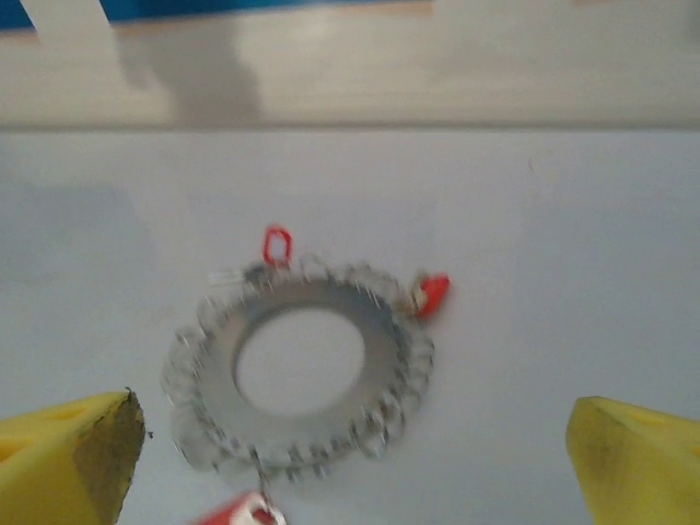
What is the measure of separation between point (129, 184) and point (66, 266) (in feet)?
0.46

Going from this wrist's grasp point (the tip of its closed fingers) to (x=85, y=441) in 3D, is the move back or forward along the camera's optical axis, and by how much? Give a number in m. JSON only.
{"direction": "back", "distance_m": 0.017}

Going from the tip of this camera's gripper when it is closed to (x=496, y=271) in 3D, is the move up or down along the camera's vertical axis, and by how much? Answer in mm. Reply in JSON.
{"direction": "up", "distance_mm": 27}

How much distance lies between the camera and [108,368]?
0.29 m

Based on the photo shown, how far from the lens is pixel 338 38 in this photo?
1.602 feet

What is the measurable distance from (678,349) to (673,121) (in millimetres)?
322

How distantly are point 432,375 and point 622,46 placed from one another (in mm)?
396

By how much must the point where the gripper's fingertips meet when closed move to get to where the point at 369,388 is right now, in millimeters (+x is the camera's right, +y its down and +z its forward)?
(11, 42, 162)

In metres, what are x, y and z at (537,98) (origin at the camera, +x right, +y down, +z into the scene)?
(0.211, -0.182, 0.475)

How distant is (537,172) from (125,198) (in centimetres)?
42.6

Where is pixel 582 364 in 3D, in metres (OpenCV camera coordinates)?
(0.138, 0.060, 0.250)

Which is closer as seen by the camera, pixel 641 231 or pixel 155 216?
pixel 641 231

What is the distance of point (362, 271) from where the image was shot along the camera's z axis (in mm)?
333

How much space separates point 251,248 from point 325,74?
0.877ft

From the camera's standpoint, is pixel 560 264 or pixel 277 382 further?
pixel 560 264

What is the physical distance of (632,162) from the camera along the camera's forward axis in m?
0.40

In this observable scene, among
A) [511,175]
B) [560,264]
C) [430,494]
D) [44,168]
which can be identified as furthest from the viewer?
[44,168]

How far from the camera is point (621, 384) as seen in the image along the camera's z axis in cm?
23.8

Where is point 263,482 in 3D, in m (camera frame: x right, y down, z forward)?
(-0.044, 0.115, 0.222)

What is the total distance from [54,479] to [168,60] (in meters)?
0.61

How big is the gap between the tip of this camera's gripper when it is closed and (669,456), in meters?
0.06

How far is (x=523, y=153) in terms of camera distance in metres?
0.43

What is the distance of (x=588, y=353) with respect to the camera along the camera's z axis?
0.837ft

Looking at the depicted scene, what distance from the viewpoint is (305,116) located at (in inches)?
22.06

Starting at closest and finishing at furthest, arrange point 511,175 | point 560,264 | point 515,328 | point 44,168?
point 515,328 → point 560,264 → point 511,175 → point 44,168

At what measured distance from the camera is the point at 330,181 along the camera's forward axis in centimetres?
44.0

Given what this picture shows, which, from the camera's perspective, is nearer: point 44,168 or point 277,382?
point 277,382
